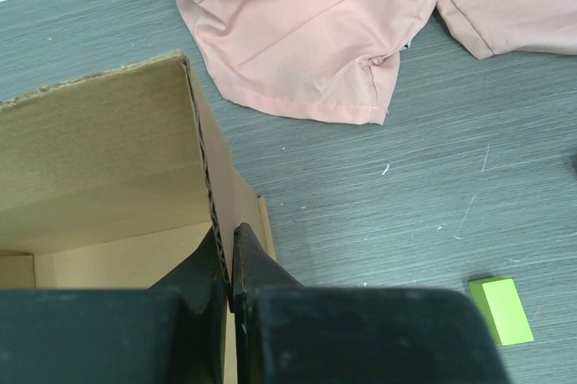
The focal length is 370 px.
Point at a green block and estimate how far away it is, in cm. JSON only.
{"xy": [503, 310], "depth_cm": 29.6}
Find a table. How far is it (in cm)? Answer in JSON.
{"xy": [356, 207], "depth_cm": 35.3}
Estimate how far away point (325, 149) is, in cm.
36.8
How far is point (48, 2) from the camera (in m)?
0.45
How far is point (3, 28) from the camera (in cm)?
45.4
